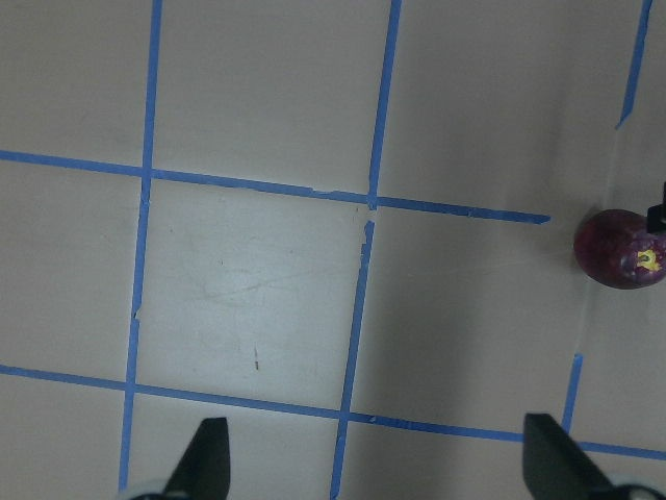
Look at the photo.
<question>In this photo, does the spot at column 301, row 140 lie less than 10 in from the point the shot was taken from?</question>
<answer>No.</answer>
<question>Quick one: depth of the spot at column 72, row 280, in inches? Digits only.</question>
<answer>20.6</answer>
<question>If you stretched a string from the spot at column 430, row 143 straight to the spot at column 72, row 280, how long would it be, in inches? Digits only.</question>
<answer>16.1</answer>
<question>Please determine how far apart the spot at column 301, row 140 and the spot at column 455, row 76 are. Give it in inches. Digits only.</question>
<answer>6.6</answer>
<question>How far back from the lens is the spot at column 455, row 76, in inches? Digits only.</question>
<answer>19.0</answer>
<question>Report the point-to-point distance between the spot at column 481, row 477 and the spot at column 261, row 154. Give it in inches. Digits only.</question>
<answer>16.8</answer>
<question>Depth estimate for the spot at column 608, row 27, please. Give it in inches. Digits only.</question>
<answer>18.6</answer>
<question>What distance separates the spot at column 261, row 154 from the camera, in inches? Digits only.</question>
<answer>19.7</answer>
